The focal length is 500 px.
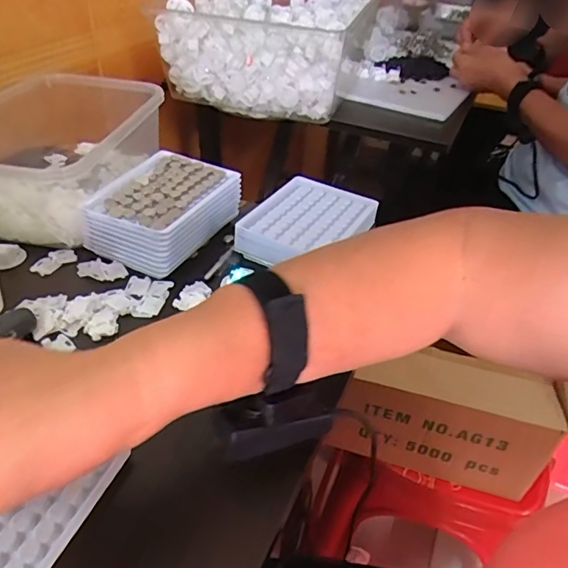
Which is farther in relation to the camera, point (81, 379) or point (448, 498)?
point (448, 498)

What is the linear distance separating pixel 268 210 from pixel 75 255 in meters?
0.19

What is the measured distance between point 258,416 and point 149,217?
0.22 metres

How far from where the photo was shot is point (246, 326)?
254 millimetres

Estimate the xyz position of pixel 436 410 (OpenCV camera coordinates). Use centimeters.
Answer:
(17.9, 14.9, 58.8)

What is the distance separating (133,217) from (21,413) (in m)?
0.26

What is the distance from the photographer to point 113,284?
440mm

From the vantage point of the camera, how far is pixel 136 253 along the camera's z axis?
44.9 cm

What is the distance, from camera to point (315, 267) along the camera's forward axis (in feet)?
0.95

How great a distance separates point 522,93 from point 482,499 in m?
0.75

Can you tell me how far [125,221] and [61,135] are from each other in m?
0.32

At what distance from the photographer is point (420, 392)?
575mm

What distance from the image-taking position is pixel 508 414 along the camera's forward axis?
0.56 m

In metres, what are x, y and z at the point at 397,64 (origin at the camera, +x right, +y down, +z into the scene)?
(0.210, -0.406, 0.924)

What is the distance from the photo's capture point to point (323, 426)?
315 mm

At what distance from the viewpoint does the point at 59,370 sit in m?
0.23

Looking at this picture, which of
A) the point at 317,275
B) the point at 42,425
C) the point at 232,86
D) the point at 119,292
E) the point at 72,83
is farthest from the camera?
the point at 232,86

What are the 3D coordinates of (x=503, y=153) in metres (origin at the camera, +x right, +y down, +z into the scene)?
(0.567, -0.337, 1.291)

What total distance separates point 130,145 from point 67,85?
103 mm

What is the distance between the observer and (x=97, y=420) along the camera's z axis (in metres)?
0.22

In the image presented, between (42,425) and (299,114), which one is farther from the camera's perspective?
(299,114)

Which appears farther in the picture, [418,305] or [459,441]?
[459,441]

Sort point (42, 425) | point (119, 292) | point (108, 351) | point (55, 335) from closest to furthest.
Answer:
point (42, 425) → point (108, 351) → point (55, 335) → point (119, 292)
